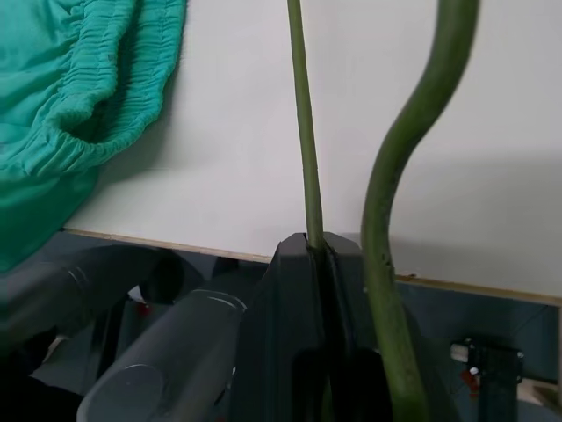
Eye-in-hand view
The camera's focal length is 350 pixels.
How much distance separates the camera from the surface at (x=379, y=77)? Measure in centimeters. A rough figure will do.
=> 12 cm
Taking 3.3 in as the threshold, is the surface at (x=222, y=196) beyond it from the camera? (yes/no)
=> Yes
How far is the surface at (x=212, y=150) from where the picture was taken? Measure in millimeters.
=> 145 mm
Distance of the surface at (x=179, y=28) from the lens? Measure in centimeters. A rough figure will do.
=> 16 cm
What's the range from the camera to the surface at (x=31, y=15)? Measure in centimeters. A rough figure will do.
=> 18 cm
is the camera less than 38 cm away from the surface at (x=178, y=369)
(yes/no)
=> Yes
